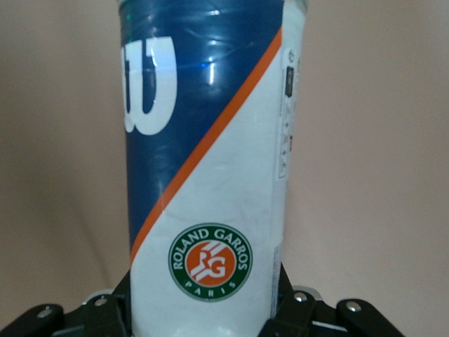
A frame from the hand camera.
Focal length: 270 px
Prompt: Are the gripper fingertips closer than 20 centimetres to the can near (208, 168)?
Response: Yes

